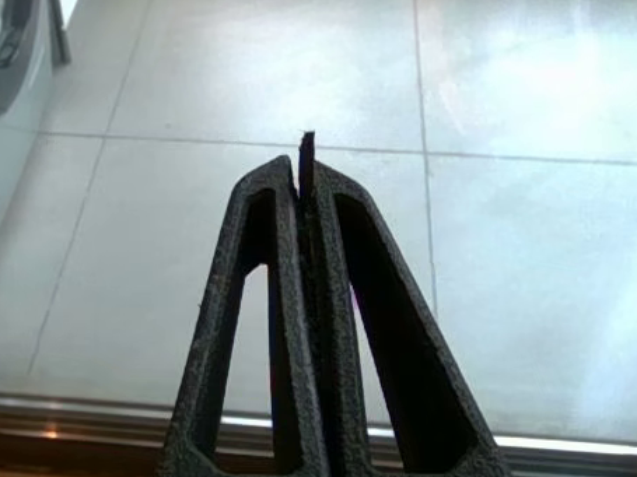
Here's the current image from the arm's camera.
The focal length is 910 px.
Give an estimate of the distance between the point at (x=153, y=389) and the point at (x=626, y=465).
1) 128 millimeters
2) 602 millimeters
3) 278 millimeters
2) 602 millimeters

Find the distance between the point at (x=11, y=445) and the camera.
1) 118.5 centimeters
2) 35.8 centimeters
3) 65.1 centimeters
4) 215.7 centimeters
1) 118.5 centimeters

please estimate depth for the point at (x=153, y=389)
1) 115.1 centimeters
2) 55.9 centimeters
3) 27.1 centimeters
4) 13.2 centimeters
1) 115.1 centimeters

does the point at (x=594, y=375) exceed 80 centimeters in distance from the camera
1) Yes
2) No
1) Yes

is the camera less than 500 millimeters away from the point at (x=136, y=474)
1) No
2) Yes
1) No

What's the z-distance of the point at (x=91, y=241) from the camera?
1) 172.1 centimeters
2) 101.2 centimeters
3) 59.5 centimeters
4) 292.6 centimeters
2) 101.2 centimeters

